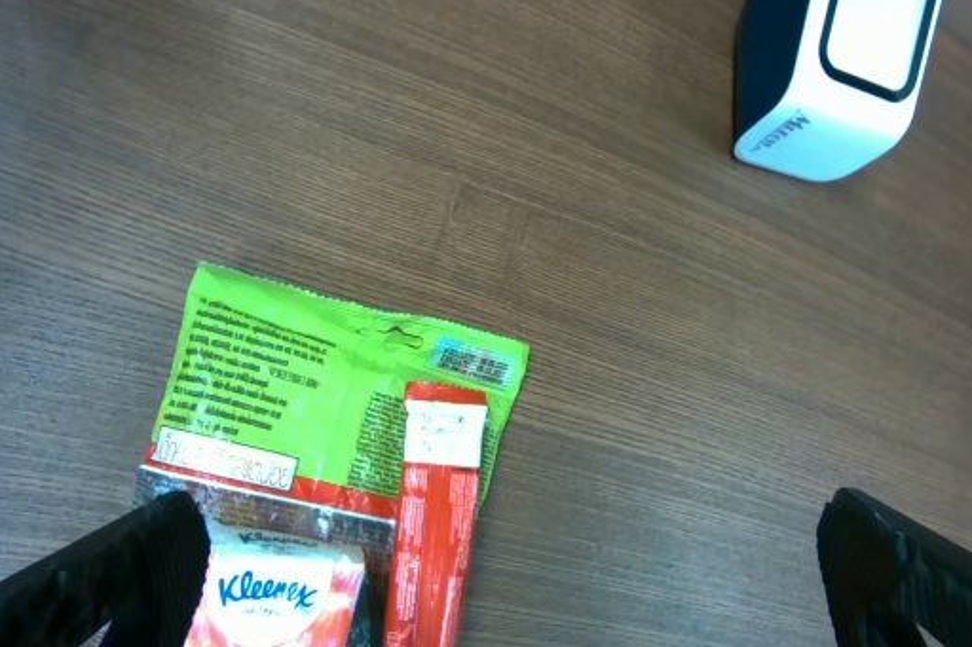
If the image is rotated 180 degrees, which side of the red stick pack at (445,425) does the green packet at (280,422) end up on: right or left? Right
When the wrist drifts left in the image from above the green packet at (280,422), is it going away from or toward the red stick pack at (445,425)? Away from
